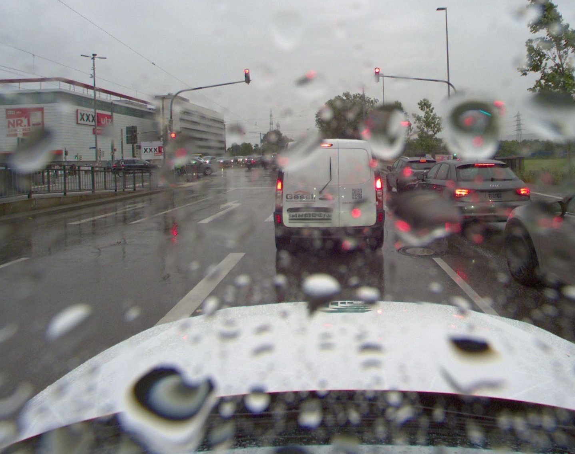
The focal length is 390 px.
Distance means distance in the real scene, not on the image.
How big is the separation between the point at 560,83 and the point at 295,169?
48.1 ft

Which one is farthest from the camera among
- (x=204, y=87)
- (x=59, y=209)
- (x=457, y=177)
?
(x=204, y=87)

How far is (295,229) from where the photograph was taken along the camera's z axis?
595cm

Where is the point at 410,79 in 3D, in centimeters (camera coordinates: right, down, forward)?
(741, -861, 2144)

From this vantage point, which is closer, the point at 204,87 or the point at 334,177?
the point at 334,177

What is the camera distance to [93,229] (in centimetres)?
1482

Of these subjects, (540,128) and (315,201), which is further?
(540,128)

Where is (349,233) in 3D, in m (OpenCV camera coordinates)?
(0.98, 0.09, 5.93)

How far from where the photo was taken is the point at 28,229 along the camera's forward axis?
11.7m

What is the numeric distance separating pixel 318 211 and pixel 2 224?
8148 mm

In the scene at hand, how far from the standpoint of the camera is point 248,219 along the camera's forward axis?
5984 mm

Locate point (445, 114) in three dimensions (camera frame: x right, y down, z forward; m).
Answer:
(9.38, -6.42, 21.21)

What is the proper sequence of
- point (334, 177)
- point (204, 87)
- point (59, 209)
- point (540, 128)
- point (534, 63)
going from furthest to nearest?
point (204, 87)
point (540, 128)
point (534, 63)
point (59, 209)
point (334, 177)

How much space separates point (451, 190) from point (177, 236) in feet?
64.4

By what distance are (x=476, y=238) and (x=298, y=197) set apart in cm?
348

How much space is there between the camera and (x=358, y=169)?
578cm

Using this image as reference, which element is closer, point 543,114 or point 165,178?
point 543,114

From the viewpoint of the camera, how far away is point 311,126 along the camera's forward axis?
5.74m

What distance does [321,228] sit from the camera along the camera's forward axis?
19.2ft

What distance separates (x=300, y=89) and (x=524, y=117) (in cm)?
1958

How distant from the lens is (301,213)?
596 cm

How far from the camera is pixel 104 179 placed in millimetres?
15218

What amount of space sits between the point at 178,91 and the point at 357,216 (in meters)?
20.0
